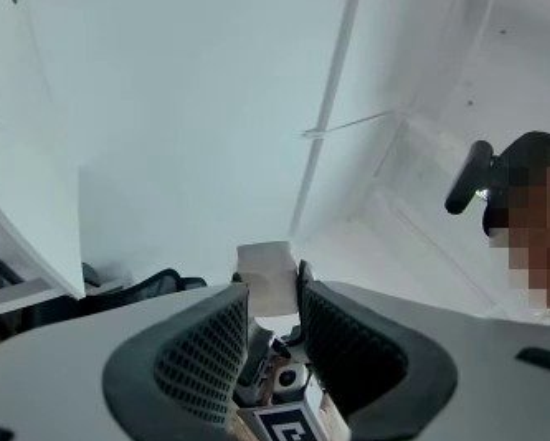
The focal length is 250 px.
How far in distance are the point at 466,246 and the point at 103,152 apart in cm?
270.0

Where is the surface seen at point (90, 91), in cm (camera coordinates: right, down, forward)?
(-66.9, -41.9, 68.7)

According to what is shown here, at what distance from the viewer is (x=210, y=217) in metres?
1.565

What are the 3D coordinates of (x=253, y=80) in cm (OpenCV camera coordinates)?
(-10.1, -62.4, 99.3)

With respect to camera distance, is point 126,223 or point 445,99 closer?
point 126,223

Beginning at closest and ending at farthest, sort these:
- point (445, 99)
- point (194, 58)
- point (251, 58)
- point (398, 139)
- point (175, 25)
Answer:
1. point (175, 25)
2. point (194, 58)
3. point (251, 58)
4. point (445, 99)
5. point (398, 139)

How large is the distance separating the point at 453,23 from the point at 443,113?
72.5 cm

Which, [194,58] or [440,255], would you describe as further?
[440,255]

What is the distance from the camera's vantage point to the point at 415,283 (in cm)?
250.0

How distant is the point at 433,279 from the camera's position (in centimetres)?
234.0

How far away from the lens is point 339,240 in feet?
8.578

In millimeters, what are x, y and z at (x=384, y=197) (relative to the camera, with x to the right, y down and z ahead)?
(1098, -202, 2402)

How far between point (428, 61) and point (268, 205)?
1.690 metres

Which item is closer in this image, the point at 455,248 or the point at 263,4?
the point at 263,4

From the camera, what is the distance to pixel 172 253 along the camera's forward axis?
1.649 metres

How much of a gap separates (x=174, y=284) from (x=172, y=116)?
87.1cm

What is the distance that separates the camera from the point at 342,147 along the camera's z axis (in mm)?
1681

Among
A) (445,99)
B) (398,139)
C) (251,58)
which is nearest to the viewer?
(251,58)

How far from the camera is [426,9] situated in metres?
1.061

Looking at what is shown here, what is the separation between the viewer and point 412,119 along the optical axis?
70.88 inches

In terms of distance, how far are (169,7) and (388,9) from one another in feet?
3.728

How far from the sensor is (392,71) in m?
1.357

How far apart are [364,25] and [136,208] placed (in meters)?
1.525
